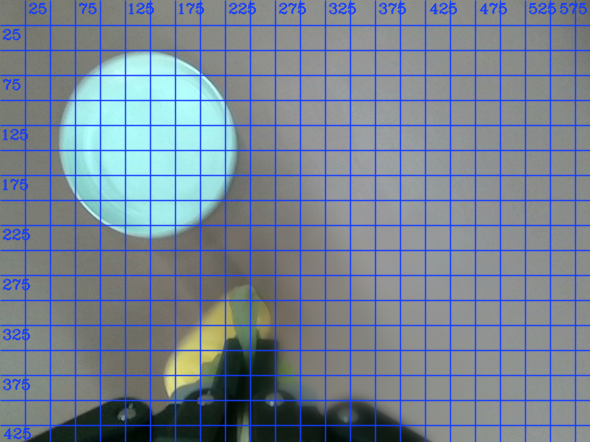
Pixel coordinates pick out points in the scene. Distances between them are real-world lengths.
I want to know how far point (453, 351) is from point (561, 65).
About 0.322 meters
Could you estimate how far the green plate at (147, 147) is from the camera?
About 0.498 meters
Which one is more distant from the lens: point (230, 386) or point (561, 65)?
Point (561, 65)
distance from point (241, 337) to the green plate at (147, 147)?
About 0.393 meters
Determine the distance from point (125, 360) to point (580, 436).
About 0.513 meters
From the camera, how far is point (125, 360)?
About 0.532 meters
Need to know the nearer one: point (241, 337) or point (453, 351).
Point (241, 337)
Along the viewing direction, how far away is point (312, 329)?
About 0.507 meters
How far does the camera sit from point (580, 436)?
About 0.490 meters
